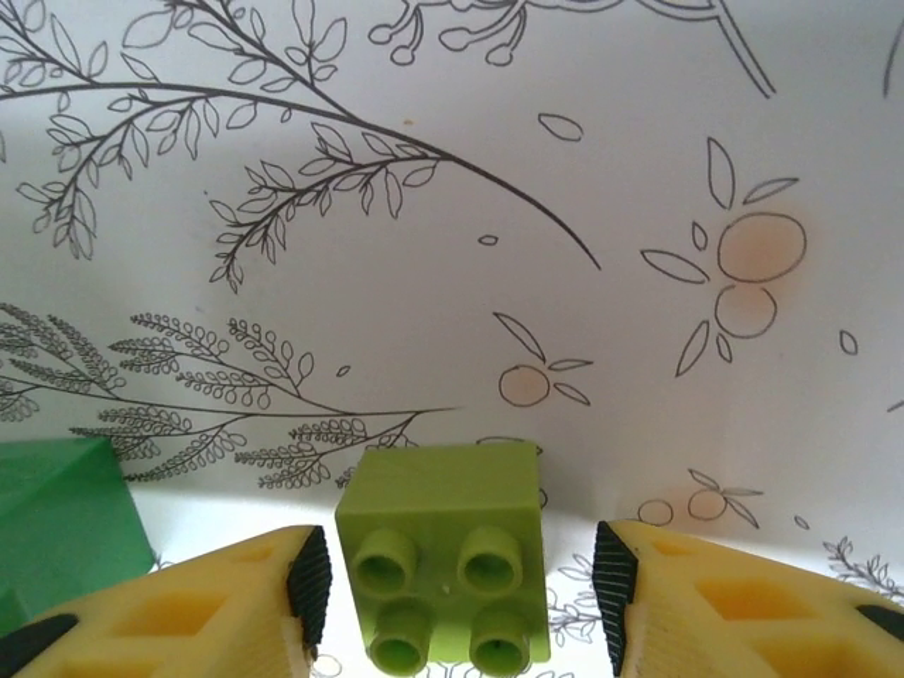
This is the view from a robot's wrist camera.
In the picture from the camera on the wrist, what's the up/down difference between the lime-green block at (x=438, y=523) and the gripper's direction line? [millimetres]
10mm up
